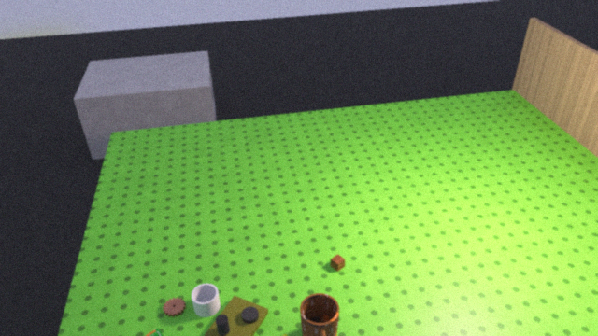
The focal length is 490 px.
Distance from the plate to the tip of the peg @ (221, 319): 3.9 centimetres
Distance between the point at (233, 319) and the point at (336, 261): 29.7 centimetres
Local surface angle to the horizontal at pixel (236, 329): 0 degrees
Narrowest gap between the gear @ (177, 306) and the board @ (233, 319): 8.9 centimetres
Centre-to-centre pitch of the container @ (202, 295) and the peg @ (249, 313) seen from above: 11.6 centimetres
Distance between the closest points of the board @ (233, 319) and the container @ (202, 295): 1.7 centimetres
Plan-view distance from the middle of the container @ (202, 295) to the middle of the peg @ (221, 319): 9.4 centimetres
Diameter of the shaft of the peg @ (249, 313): 3.9 centimetres
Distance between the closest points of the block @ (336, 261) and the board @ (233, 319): 21.1 centimetres
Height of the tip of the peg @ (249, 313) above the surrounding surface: 1.2 centimetres
